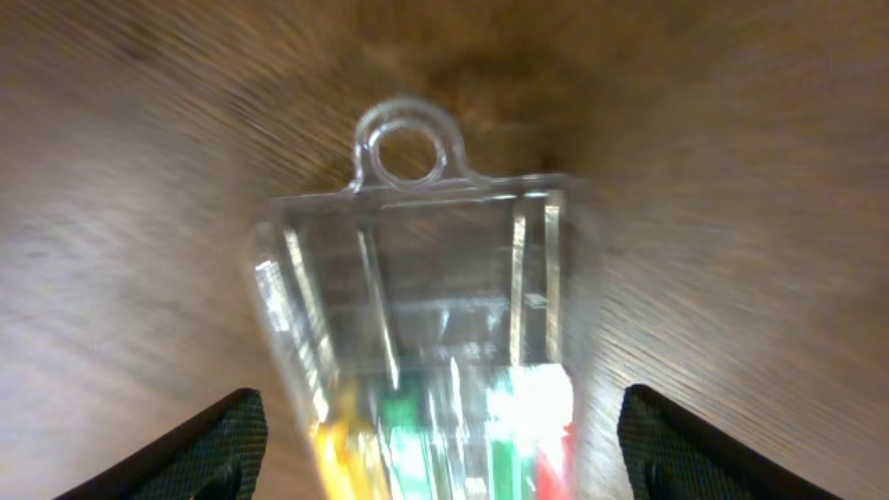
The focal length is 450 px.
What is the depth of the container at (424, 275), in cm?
11.7
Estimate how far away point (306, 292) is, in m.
0.12
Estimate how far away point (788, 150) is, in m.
0.10
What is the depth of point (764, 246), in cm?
10.5
